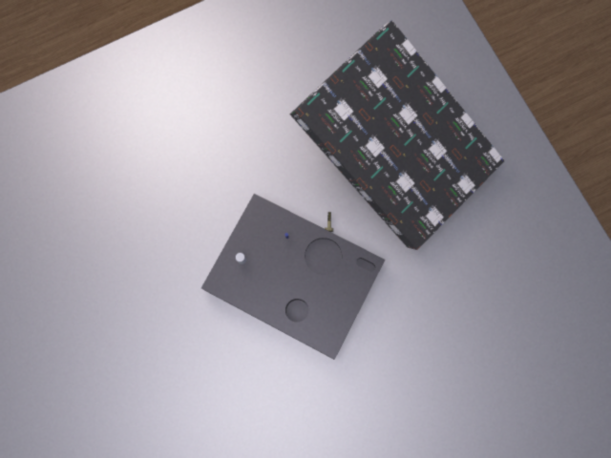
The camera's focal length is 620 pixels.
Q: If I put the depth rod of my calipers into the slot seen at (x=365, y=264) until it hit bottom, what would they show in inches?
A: About 0.3 in.
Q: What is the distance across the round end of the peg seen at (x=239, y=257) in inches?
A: About 0.4 in.
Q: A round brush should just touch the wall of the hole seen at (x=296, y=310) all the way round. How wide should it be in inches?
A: About 1.1 in.
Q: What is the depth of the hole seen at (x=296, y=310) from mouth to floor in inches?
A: About 0.7 in.
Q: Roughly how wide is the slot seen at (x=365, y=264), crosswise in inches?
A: About 0.4 in.
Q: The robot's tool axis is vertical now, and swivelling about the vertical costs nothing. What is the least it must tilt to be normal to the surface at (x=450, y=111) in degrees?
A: About 23°.
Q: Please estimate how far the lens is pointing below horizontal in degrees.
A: About 78°.
